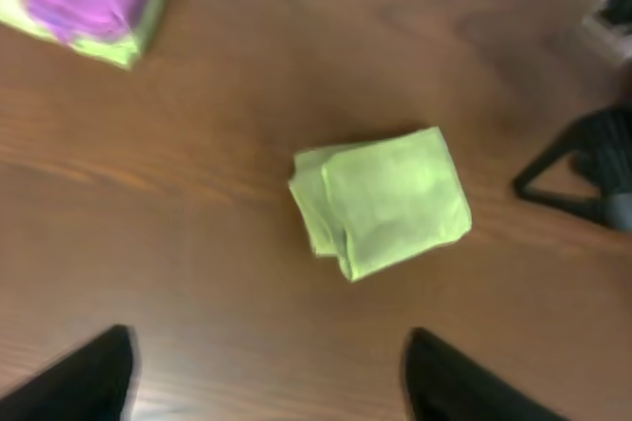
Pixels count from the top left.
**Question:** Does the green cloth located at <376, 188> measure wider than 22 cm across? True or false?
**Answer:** False.

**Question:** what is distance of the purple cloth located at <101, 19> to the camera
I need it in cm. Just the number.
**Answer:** 32.1

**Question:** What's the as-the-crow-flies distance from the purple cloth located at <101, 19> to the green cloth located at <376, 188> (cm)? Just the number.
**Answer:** 28.3

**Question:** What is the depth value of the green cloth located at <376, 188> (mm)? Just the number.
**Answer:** 350

